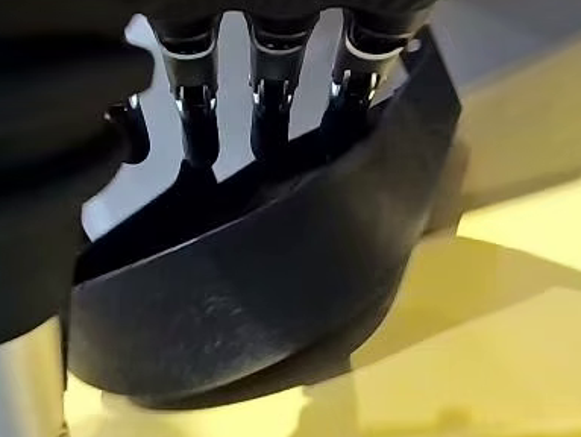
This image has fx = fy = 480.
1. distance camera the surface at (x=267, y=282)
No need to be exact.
6 in
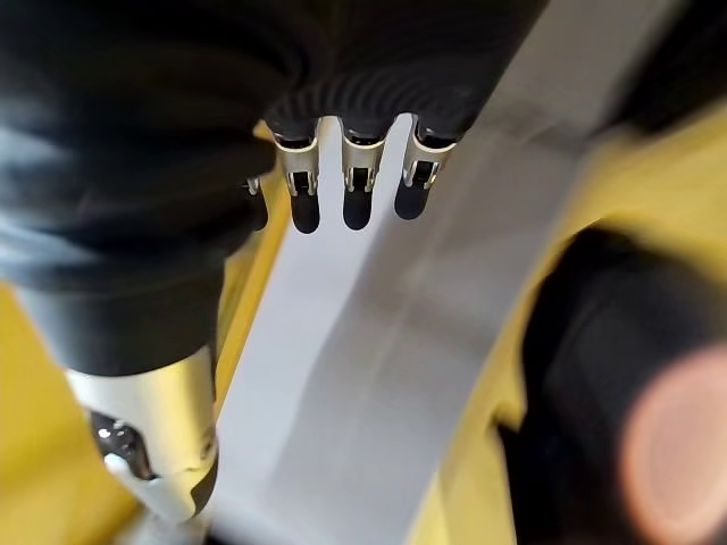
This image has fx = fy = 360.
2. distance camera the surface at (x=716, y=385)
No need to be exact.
7 in
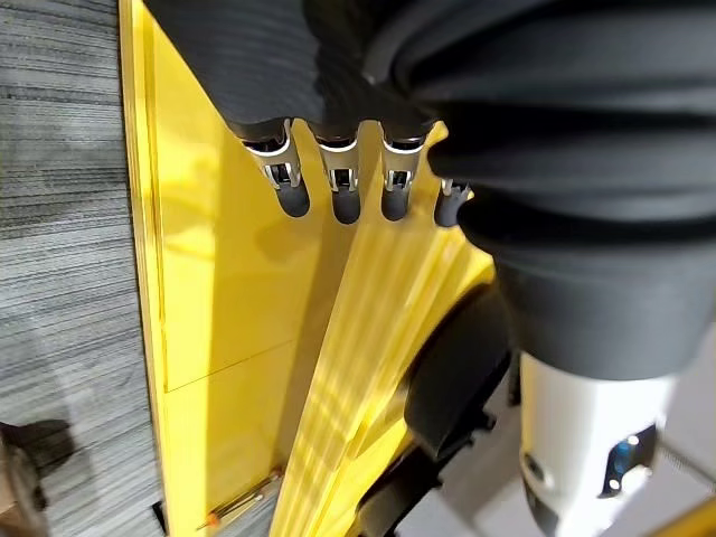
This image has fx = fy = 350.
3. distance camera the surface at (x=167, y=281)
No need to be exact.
19 in
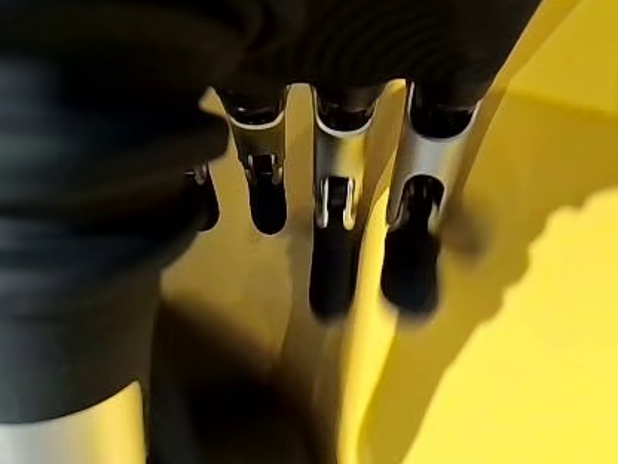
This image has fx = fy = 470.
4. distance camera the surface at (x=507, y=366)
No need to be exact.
6 in
